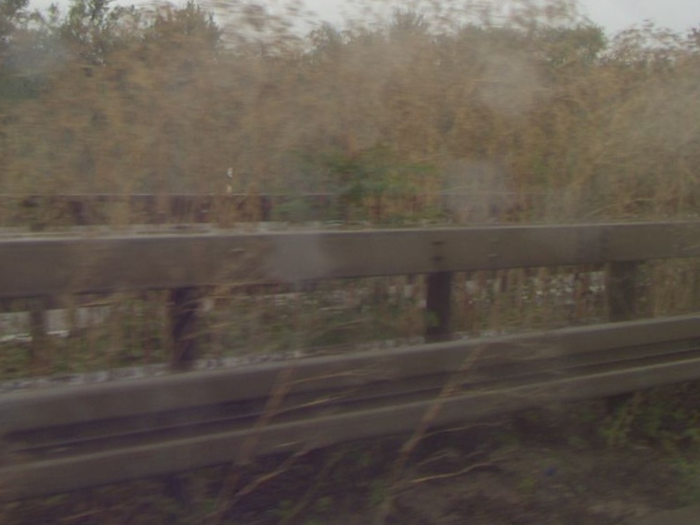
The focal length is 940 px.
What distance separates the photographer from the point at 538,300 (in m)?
5.32

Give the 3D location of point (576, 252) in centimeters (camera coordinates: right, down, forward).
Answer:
(102, -6, 463)

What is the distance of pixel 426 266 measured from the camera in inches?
160

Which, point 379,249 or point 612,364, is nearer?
point 379,249

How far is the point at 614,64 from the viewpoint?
542cm

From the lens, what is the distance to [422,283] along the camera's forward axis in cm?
464

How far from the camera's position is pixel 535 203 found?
5.05 m

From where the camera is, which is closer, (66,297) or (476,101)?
(66,297)

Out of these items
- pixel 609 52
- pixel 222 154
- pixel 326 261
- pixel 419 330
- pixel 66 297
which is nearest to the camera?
pixel 66 297

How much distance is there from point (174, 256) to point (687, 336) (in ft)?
10.1

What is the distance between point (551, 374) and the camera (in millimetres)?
4285

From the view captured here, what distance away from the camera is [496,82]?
5.34m

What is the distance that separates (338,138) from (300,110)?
1.34ft

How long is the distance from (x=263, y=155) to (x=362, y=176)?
474mm

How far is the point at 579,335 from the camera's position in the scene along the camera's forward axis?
423 cm

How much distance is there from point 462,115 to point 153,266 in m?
1.95

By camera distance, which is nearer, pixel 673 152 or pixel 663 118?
pixel 673 152

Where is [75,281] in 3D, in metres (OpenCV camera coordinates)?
(-0.88, 0.07, 2.93)

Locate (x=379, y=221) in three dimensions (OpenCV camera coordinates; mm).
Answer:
(117, -182, 4301)

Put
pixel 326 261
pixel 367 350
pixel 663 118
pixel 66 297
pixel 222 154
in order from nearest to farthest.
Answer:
pixel 66 297, pixel 367 350, pixel 326 261, pixel 222 154, pixel 663 118

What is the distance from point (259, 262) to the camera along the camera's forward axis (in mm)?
3393

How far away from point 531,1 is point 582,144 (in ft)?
2.42

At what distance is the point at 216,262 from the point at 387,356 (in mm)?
755
